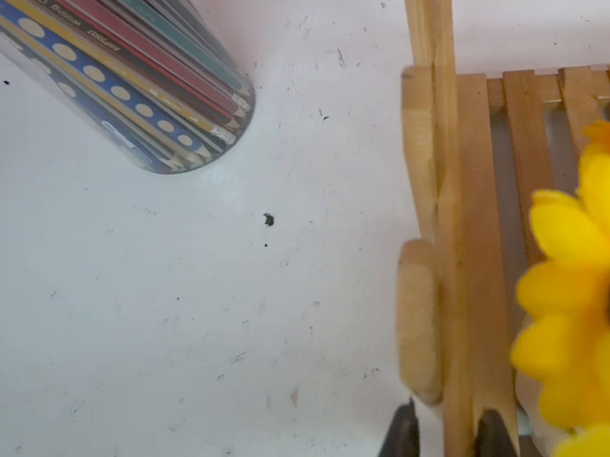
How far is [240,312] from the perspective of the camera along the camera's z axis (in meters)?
0.263

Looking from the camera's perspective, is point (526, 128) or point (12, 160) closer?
point (526, 128)

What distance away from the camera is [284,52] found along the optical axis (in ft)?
1.061

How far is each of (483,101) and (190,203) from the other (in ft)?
0.593

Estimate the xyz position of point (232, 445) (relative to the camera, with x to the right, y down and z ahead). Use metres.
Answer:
(-0.029, 0.092, 0.241)

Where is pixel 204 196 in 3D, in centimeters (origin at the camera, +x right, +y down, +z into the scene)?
(-5.5, -1.9, 29.8)

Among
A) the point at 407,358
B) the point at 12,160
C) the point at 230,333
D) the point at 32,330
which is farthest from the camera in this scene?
the point at 12,160

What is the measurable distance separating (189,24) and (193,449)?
194mm

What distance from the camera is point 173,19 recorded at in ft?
0.796

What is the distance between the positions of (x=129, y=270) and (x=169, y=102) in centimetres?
9.0

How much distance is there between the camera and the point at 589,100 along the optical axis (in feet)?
0.730

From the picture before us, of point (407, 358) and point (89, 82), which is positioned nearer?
point (407, 358)

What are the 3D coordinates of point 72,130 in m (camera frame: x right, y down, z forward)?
(-0.143, -0.062, 0.349)

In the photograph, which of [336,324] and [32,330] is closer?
[336,324]

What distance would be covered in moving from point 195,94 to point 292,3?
0.122 metres

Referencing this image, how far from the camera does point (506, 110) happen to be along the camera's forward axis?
24.4 cm

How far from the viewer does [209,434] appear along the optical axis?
24.7cm

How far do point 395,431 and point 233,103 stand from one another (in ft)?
0.794

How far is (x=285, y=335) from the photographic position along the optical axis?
0.251 meters

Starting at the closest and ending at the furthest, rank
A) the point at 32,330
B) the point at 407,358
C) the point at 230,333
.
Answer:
the point at 407,358 → the point at 230,333 → the point at 32,330

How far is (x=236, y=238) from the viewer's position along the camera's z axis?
0.281 meters

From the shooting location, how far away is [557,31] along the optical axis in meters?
0.265

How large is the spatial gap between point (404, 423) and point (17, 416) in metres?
0.256
